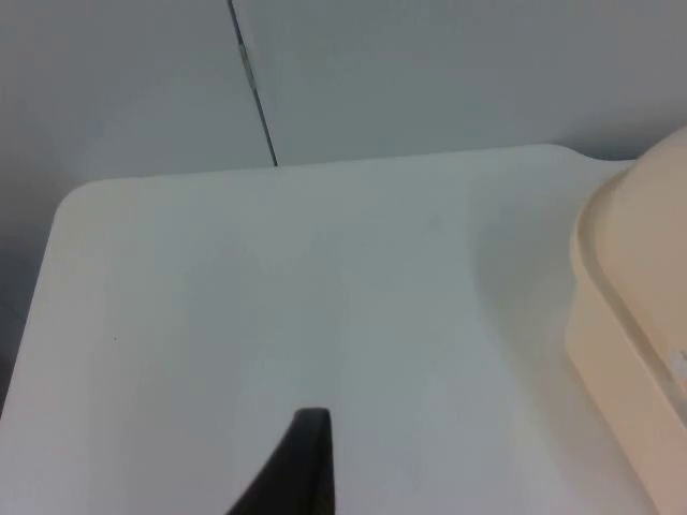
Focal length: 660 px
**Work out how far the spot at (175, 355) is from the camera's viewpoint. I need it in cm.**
54.3 cm

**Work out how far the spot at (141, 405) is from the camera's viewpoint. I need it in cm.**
52.1 cm

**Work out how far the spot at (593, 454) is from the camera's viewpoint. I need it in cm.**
47.0 cm

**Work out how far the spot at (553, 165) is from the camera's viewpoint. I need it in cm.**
62.8 cm

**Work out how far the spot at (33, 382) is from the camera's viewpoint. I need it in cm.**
54.0 cm

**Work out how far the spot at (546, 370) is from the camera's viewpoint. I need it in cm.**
50.9 cm

